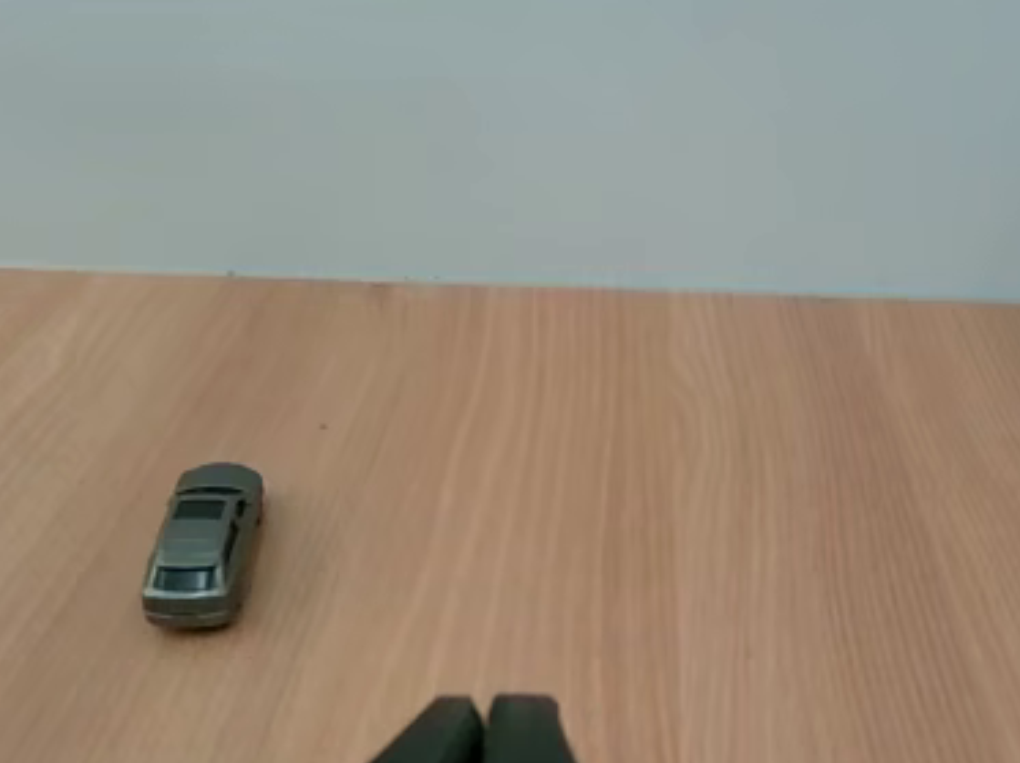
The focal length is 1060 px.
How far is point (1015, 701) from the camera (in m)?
0.287
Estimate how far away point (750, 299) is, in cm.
47.9
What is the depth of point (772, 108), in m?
0.436
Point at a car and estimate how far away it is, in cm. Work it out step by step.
Pixel: (203, 556)
Endpoints: (161, 535), (254, 558)
Size in the image = sqrt((254 - 161)^2 + (558 - 535)^2) = 96 px
Real size ≈ 2.6 cm
Distance from the camera = focal length * real size / size in the image = 1060 * 2.6 / 96 = 28.7 cm
